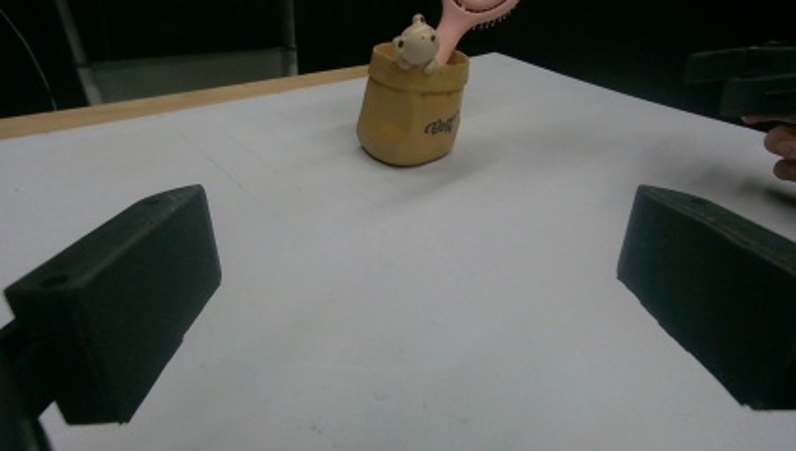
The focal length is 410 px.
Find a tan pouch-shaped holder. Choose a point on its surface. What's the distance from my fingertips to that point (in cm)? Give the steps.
Where the fingertips would meet: at (416, 208), depth ≈ 10.8 cm
Tan pouch-shaped holder: at (408, 126), depth ≈ 30.0 cm
Ahead = object depth - fingertip depth = 30.0 - 10.8 = 19.2 cm
Right of the fingertips ≈ 0.2 cm
Down from the fingertips ≈ -6.8 cm
Straight-line distance = √(ahead² + right² + down²) = √(19.2² + 0.2² + (-6.8)²) = 20.4 cm
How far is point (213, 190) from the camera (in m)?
0.270
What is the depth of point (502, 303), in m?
0.212
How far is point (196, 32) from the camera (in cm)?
153.3
